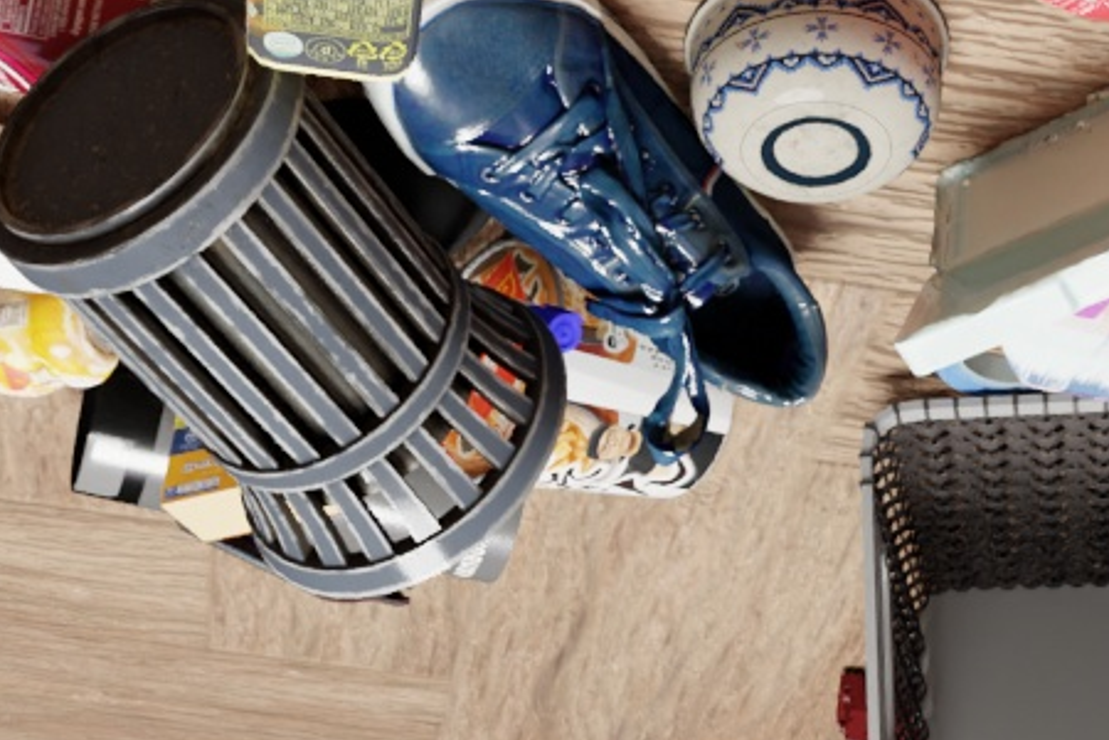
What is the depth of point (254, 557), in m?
1.28
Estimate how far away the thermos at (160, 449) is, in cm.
123.5
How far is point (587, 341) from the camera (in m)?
1.07
